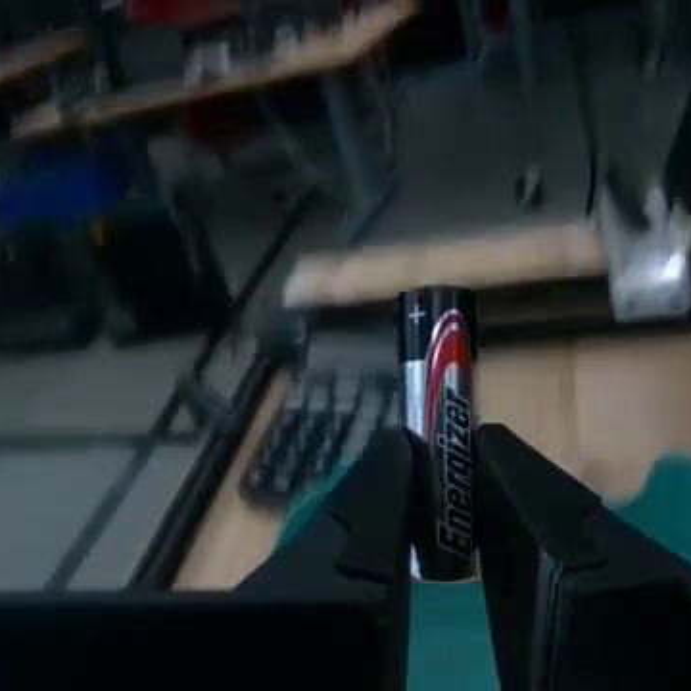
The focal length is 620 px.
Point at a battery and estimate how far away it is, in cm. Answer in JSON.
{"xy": [436, 317], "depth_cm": 10.4}
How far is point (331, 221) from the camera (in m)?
2.811
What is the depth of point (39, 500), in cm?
183.6
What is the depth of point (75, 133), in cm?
281.5
